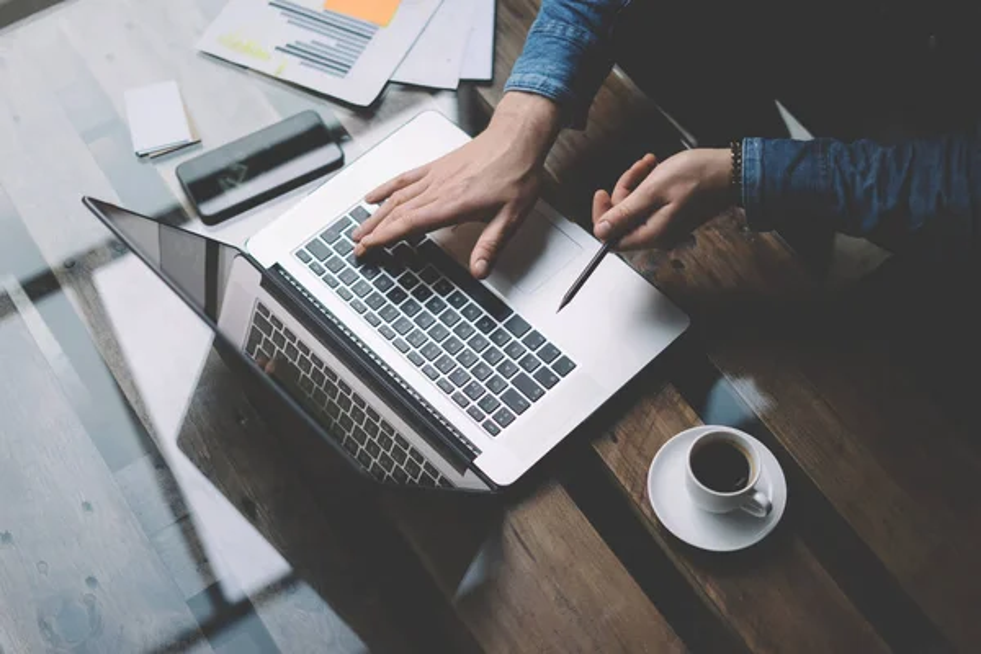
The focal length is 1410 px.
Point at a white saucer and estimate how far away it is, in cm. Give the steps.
Location: (700, 519)
Opposite edges: (648, 479), (779, 522)
Size in the image = sqrt((779 - 648)**2 + (522 - 479)**2) = 138 px
True size ~ 12.7 cm
Depth = focal length * true size / size in the image = 1410 * 12.7 / 138 = 129.8 cm
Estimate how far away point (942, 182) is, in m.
1.32
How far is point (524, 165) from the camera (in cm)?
144.1
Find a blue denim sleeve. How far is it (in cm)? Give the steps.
Location: (867, 187)
Opposite edges: (743, 180), (980, 193)
Size in the image = sqrt((980 - 743)**2 + (193 - 180)**2) = 237 px
True size ~ 22.6 cm
Depth = focal length * true size / size in the image = 1410 * 22.6 / 237 = 134.5 cm
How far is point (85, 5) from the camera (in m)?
1.64
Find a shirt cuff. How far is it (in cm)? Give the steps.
Location: (561, 67)
Opposite edges: (532, 26), (589, 105)
Size in the image = sqrt((589 - 532)**2 + (105 - 26)**2) = 97 px
True size ~ 10.1 cm
Depth = focal length * true size / size in the image = 1410 * 10.1 / 97 = 146.8 cm
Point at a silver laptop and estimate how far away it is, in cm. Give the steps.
Location: (421, 324)
Opposite edges: (87, 201), (636, 373)
Size in the image = sqrt((636 - 87)**2 + (373 - 201)**2) = 575 px
True size ~ 55.6 cm
Depth = focal length * true size / size in the image = 1410 * 55.6 / 575 = 136.3 cm
